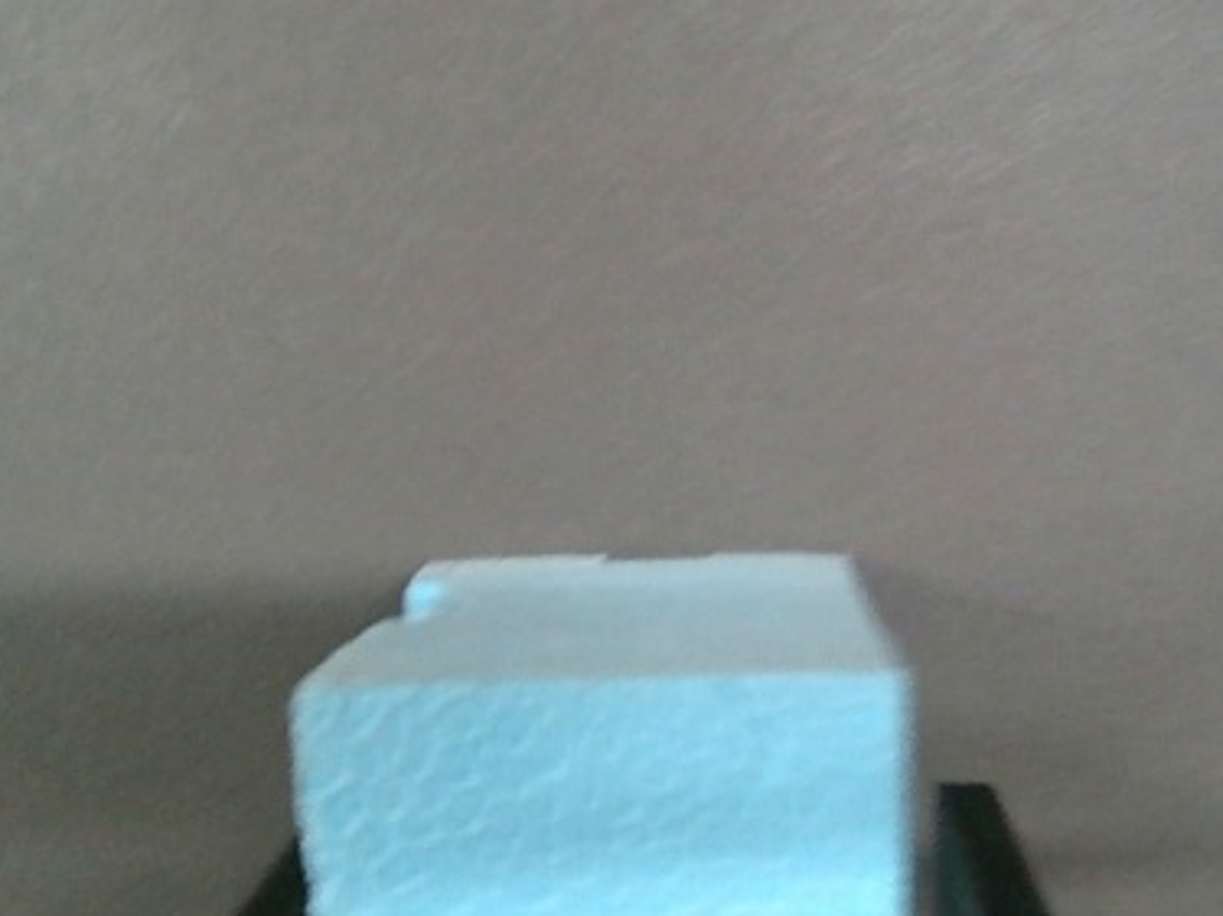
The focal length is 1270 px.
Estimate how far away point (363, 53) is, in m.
0.170
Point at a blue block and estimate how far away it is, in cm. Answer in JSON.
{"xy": [604, 787], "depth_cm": 12.1}
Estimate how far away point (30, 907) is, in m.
0.176
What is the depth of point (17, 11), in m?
0.168
